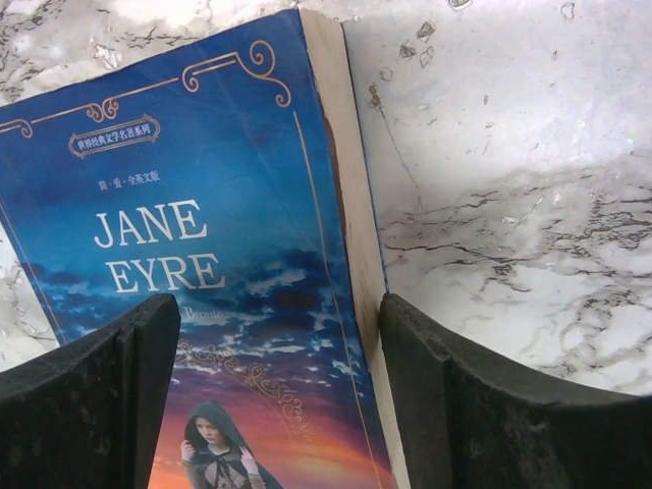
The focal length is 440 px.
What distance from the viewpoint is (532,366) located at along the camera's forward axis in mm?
168

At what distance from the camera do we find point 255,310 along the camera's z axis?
15.0cm

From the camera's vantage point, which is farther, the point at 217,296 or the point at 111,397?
the point at 217,296

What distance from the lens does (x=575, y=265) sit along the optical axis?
15.0cm

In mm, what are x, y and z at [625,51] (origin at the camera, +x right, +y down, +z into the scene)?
(80, -52, 124)

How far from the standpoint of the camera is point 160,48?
0.495 ft

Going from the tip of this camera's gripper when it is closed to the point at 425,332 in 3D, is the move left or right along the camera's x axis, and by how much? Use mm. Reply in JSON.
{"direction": "right", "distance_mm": 40}

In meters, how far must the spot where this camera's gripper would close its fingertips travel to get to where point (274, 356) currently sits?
0.02

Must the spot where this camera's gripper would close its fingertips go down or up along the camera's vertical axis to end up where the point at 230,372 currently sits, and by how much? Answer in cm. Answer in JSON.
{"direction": "down", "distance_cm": 2.9}

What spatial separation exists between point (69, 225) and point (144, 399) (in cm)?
8.4

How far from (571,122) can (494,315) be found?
0.225 ft

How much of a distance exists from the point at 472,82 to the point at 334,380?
10.5 cm

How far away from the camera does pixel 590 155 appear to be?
5.36 inches

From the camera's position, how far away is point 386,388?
0.514ft

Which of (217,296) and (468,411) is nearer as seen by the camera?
(468,411)

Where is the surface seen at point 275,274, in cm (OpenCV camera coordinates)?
(-1.6, 1.0, 14.1)

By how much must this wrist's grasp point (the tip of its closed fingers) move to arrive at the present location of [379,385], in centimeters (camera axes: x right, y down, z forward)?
(3.5, 2.8, 0.4)

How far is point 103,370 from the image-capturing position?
88 mm

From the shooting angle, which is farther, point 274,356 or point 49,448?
point 274,356

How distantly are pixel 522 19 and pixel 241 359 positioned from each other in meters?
0.14

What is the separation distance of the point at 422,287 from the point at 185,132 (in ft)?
0.32

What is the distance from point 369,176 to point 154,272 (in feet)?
0.28

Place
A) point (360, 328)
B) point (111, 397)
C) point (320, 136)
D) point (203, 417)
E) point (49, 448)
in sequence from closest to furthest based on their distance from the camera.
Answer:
point (49, 448), point (111, 397), point (320, 136), point (360, 328), point (203, 417)

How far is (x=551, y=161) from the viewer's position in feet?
0.46

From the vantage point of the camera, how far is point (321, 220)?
12.5 cm

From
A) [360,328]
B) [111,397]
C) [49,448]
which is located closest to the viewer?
[49,448]

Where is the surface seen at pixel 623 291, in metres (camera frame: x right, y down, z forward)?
(0.096, 0.015, 0.150)
